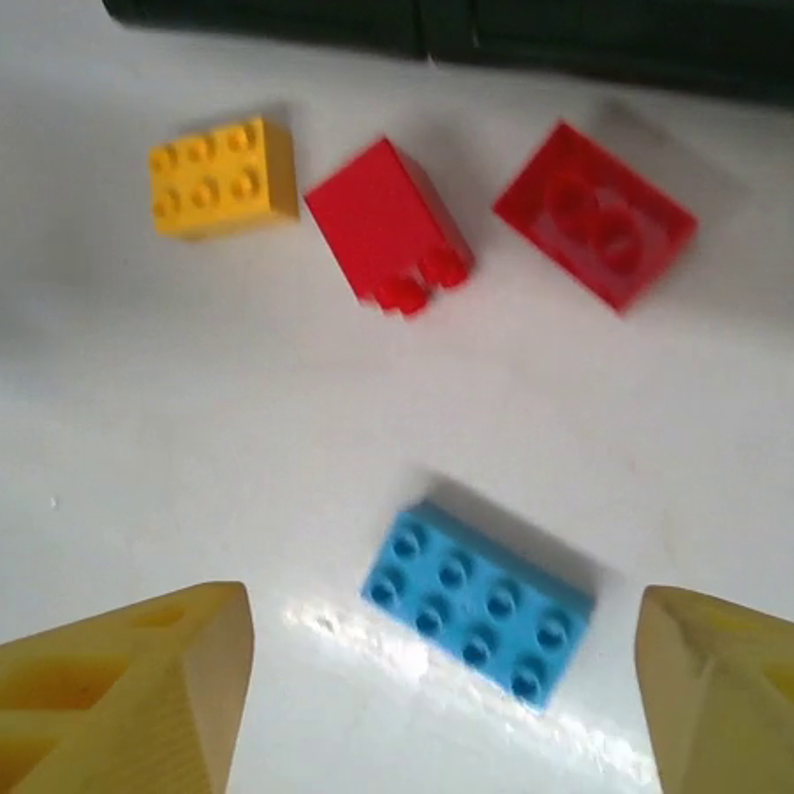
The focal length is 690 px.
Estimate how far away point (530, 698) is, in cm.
19.2
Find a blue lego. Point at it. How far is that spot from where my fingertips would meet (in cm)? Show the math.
Where the fingertips would meet: at (444, 618), depth: about 9.4 cm
Blue lego: at (514, 622), depth: about 19.7 cm
Forward = object depth - fingertip depth = 19.7 - 9.4 = 10.3 cm
Right of the fingertips: about 2.1 cm
Down from the fingertips: about 3.8 cm
Straight-line distance = sqrt(forward^2 + right^2 + down^2) = sqrt(10.3^2 + 2.1^2 + 3.8^2) = 11.2 cm
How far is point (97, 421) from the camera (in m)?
0.274
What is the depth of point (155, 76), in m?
0.268
